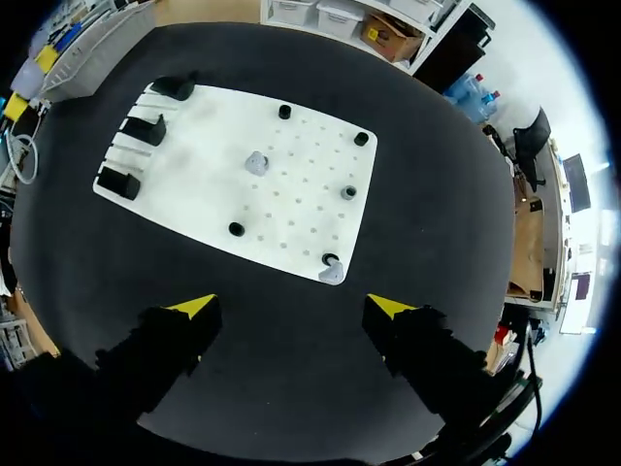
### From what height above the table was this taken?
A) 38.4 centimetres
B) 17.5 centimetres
B

